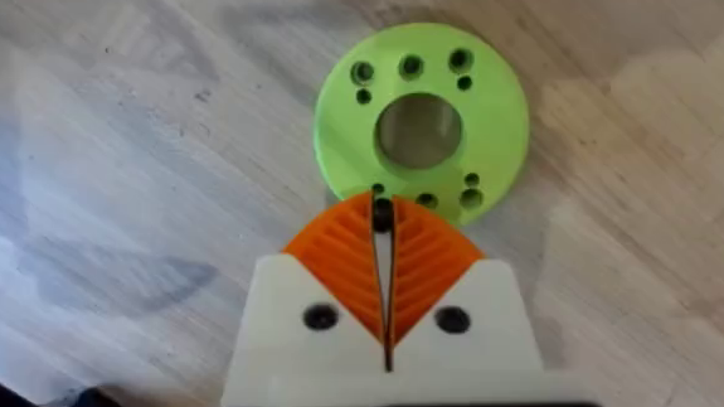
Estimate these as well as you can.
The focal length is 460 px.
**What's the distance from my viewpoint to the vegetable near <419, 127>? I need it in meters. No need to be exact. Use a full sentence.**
The distance from the camera to the vegetable near <419, 127> is 0.21 meters.

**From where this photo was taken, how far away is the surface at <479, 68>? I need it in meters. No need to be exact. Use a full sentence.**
The estimated depth of the surface at <479, 68> from the camera is 0.18 meters.

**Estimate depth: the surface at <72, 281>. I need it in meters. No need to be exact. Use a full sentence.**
The distance between the camera and the surface at <72, 281> comes out to 0.26 meters.

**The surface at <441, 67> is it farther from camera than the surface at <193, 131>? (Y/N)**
N

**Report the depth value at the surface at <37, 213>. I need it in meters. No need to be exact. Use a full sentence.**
From where the picture was taken, the surface at <37, 213> is about 0.24 meters away.

